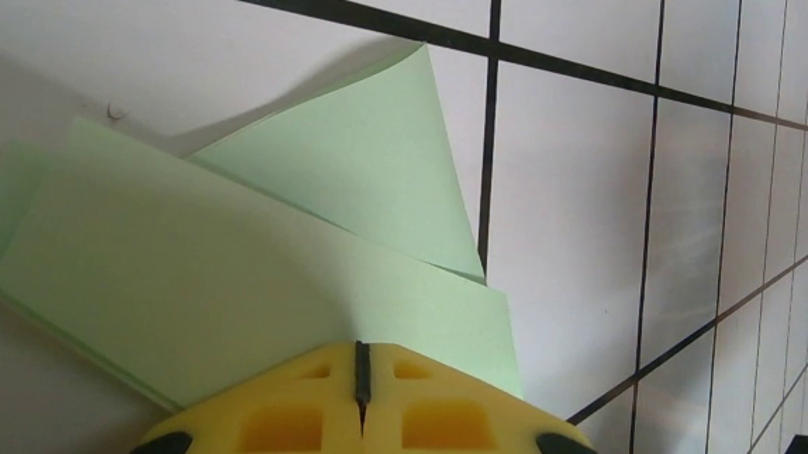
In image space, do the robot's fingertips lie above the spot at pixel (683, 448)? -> Yes.
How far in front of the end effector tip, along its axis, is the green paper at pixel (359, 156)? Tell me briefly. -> 1.7 cm from the fingertips.
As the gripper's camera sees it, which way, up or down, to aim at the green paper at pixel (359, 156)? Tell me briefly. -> Looks like up.
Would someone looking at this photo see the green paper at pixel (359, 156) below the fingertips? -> No.
